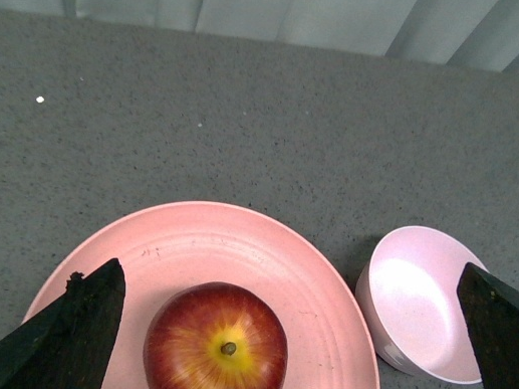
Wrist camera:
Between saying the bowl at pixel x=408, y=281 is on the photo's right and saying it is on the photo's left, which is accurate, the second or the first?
the first

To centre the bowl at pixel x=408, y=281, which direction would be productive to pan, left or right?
right

